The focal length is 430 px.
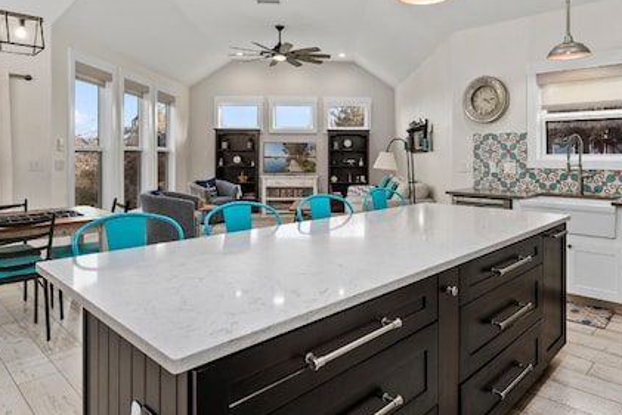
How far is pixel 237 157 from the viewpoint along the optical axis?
8655 millimetres

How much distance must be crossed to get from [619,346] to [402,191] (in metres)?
3.71

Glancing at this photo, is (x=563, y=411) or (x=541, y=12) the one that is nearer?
(x=563, y=411)

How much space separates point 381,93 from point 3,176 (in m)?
6.09

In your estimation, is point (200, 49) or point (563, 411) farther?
point (200, 49)

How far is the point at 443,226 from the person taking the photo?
2.13 m

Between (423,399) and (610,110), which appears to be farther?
(610,110)

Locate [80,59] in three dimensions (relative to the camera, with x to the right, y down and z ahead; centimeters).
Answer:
(-254, -167, 498)

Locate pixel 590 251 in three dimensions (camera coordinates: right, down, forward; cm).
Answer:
(223, 35, 323)

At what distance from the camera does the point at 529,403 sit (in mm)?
2150

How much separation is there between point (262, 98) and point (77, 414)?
22.6ft

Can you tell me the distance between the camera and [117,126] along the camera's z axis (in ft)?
19.3

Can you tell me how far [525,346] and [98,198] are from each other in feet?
17.9

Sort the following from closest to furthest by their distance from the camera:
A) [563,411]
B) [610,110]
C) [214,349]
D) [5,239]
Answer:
[214,349], [563,411], [5,239], [610,110]

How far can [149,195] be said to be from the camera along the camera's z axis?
4600 mm

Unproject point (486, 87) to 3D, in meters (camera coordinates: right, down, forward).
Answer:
(1.93, -1.31, 4.39)

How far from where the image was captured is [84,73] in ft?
17.4

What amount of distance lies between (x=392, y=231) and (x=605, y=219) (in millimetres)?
2142

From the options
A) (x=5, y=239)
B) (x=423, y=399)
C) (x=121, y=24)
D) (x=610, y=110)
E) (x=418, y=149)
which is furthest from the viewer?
(x=418, y=149)

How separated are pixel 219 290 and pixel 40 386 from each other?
1.93m

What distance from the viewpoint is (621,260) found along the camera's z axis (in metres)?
3.07

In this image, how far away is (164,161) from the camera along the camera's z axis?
313 inches

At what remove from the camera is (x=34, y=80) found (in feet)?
15.0
